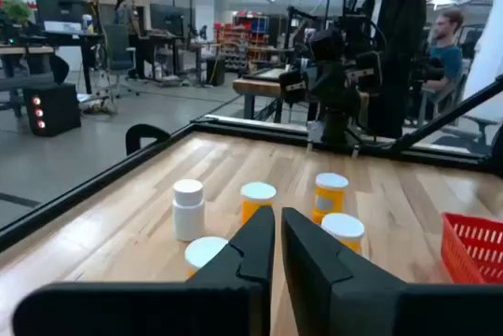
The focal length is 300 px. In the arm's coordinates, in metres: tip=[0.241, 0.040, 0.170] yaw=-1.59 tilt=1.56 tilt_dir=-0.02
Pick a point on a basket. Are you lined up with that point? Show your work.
Basket: at (494, 251)
Spot straight below the gripper: below the picture
Offset right in the picture ≈ 0.293 m
Offset up in the picture ≈ 0.213 m
Picture right, in the arm's axes = (cos(yaw), sin(yaw)) = (cos(-1.59), sin(-1.59)) = (-0.019, -1.000)
Picture up, in the arm's axes = (-sin(yaw), cos(yaw)) = (1.000, -0.019)
Move = offset right × picture right + offset up × picture up = 0.293 × (-0.019, -1.000) + 0.213 × (1.000, -0.019) = (0.207, -0.297) m
New position = tip + move = (0.241, 0.040) + (0.207, -0.297) = (0.448, -0.257) m
Length of the move = √(0.207² + (-0.297)²) = 0.362 m
Lined up (within 0.02 m)? 0.362 ≥ 0.02, so no
